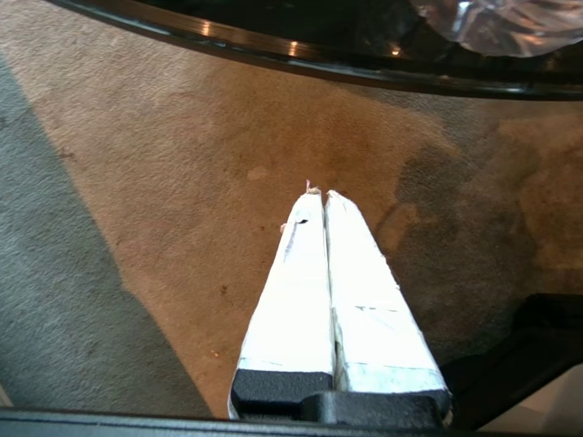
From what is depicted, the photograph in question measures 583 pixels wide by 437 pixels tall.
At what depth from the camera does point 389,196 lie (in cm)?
55.1

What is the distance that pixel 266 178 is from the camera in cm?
55.2

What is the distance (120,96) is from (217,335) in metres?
0.368

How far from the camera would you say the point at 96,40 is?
1.789 feet

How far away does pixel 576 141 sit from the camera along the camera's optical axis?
54.2cm

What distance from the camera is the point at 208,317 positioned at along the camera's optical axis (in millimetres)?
567

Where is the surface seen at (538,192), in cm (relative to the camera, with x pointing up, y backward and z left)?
(3.6, -54.8, -34.2)

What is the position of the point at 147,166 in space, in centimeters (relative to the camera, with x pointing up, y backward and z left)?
(7.3, -55.4, 20.4)

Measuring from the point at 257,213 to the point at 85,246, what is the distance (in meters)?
0.256

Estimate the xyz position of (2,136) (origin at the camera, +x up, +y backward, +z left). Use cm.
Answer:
(11.7, -55.5, 41.6)

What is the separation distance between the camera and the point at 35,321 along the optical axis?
1.878 ft

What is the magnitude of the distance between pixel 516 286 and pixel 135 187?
55.9 cm

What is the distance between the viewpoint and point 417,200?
0.551 m

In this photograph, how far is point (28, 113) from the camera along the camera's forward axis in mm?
552

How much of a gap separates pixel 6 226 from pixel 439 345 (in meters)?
0.651

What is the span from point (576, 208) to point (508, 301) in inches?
6.27

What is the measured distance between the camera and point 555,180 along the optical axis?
546mm

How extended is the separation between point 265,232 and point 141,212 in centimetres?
18.0
